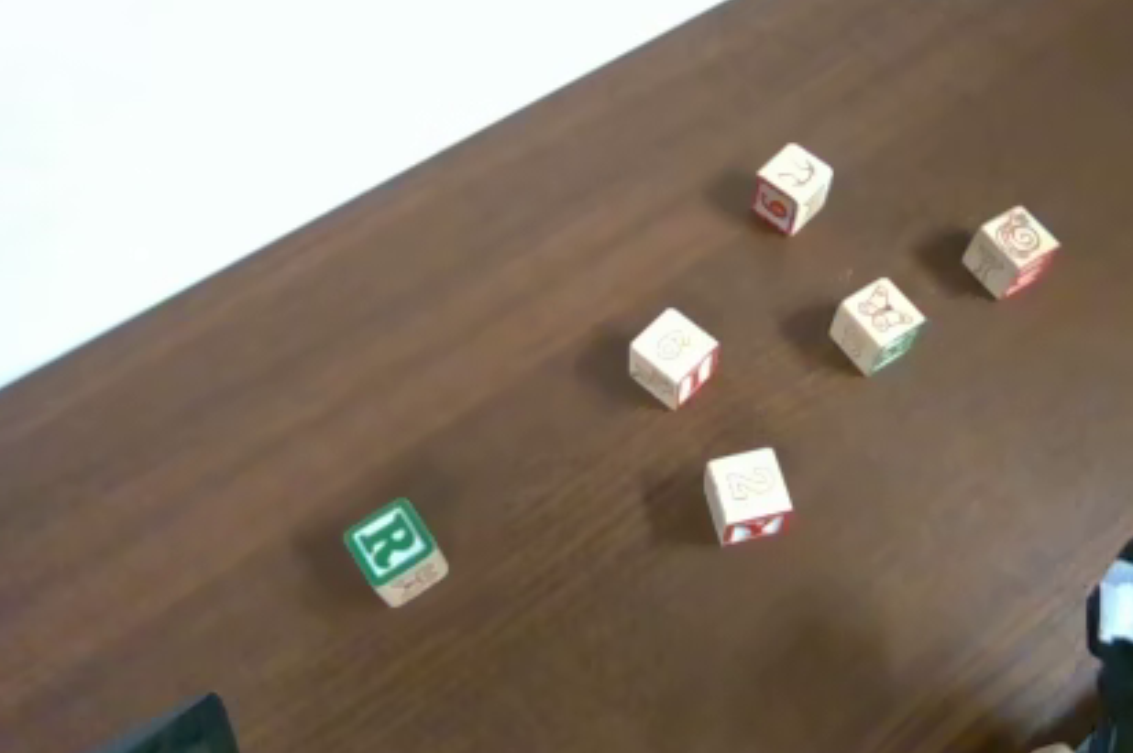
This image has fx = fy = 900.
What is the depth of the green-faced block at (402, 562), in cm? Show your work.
Physical size ≈ 4.0 cm
Edges: (373, 514), (420, 592)
Size in pixels = √((420 - 373)² + (592 - 514)²) = 91 px
Depth = focal length × physical size / size in pixels = 900 × 4.0 / 91 = 39.6 cm
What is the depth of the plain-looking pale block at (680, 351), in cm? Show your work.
Physical size ≈ 3.8 cm
Edges: (646, 386), (702, 329)
Size in pixels = √((702 - 646)² + (386 - 329)²) = 80 px
Depth = focal length × physical size / size in pixels = 900 × 3.8 / 80 = 42.8 cm
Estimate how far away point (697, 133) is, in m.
0.522
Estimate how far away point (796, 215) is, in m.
0.474
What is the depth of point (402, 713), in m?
0.371
